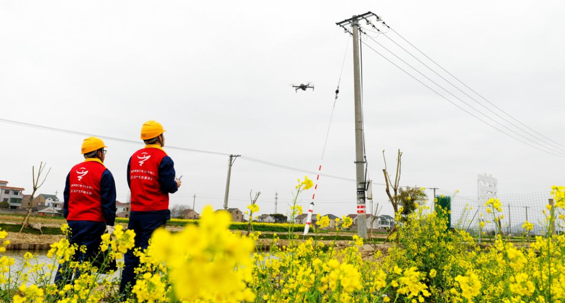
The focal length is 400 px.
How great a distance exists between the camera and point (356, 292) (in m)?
2.88

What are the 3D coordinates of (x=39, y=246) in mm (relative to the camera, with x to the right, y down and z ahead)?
(-7999, 3123, 13110)

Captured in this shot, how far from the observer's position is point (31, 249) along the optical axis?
12.7 meters

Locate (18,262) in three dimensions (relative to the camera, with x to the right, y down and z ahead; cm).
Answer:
(-529, 222, 799)

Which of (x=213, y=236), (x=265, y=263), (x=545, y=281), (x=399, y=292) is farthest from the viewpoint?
(x=265, y=263)

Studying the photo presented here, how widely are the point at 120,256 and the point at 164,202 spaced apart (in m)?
1.93

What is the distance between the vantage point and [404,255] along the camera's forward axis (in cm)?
564

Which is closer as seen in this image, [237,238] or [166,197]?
[237,238]

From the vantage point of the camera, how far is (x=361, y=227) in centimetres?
1022

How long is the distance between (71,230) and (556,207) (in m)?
3.70

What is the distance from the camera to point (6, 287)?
273cm

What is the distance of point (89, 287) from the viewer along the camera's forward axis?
195 centimetres

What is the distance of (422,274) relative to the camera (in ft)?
5.89

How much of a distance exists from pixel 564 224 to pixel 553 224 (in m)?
0.25

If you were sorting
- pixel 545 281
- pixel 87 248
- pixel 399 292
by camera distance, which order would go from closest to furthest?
pixel 399 292 < pixel 545 281 < pixel 87 248

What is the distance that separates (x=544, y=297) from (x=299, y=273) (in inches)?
48.3

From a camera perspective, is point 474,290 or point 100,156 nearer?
point 474,290

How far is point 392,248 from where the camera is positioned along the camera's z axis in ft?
20.0

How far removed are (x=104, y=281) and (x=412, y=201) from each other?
15570 mm

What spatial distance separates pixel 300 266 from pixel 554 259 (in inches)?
79.3

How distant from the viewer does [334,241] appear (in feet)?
6.94

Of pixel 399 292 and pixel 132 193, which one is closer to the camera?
pixel 399 292

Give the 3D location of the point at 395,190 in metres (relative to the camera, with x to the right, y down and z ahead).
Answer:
(3.14, 1.08, 10.96)
